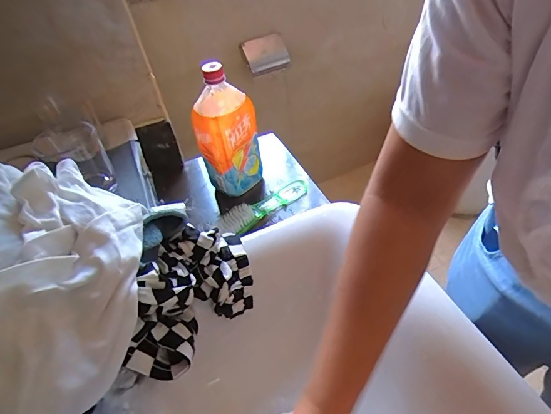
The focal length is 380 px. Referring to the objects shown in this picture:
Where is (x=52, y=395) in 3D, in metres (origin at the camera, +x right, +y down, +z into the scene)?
(-0.152, 0.129, 0.259)

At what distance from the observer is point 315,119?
1482 millimetres

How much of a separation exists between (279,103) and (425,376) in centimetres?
110.5

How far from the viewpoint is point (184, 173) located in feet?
2.472

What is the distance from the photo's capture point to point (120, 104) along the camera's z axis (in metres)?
0.705

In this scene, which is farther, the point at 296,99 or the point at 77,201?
the point at 296,99

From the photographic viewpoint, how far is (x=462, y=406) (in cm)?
36.9

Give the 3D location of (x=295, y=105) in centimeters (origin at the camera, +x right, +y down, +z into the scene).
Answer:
(7.6, -37.4, 139.6)

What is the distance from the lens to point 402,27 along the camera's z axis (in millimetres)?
1235

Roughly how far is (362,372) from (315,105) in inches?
49.66

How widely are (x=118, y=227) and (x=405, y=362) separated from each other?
12.88 inches

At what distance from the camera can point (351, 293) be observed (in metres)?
0.332

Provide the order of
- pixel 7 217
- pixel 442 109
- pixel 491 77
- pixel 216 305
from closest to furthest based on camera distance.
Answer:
1. pixel 491 77
2. pixel 442 109
3. pixel 7 217
4. pixel 216 305

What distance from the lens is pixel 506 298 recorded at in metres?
0.403

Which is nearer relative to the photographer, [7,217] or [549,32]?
[549,32]

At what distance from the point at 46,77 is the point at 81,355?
0.520 metres

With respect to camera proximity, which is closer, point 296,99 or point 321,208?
point 321,208

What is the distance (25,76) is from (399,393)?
67.1 centimetres

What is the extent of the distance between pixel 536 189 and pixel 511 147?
0.107 feet

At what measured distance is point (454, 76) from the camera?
255 mm

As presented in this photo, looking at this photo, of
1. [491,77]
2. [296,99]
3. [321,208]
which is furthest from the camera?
[296,99]

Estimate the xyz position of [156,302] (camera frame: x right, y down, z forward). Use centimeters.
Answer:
(-11.0, 8.8, 34.9)

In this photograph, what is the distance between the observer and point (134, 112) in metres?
0.732
